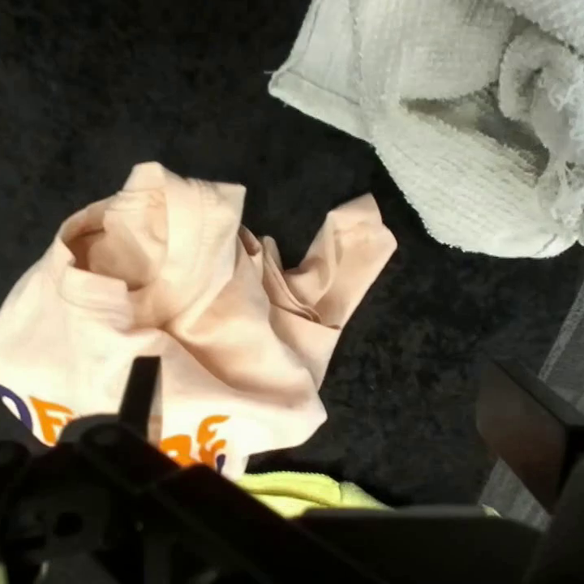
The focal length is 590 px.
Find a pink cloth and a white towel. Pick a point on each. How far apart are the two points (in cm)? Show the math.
Pink cloth: at (156, 281), depth ≈ 29.9 cm
White towel: at (498, 92), depth ≈ 25.6 cm
Difference across the image ≈ 17.1 cm
Depth difference = 29.9 - 25.6 = 4.3 cm
Total distance = √(difference across the image² + depth difference²) = √(17.1² + 4.3²) = 17.6 cm
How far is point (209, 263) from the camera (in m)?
0.29
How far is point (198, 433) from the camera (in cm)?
30.5
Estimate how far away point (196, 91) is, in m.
0.31
